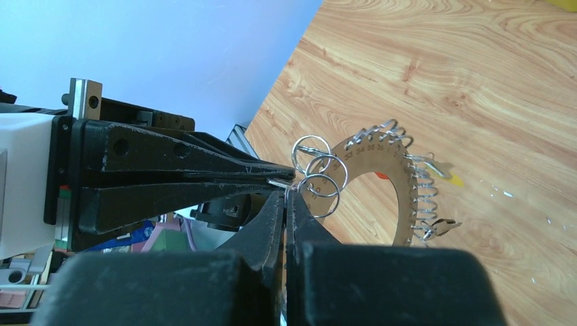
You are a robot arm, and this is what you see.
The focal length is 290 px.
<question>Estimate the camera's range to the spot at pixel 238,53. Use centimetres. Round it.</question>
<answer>Roughly 68 cm.</answer>
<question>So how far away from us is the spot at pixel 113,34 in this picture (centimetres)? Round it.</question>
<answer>Around 56 cm.</answer>
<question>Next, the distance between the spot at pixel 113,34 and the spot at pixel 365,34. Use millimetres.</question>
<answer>I'd say 479 mm.</answer>
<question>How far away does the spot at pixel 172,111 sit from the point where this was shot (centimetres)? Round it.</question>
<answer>Estimated at 69 cm.</answer>
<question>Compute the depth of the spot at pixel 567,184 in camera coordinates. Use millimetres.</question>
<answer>Close to 256 mm.</answer>
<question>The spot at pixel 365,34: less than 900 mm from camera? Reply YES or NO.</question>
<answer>YES</answer>
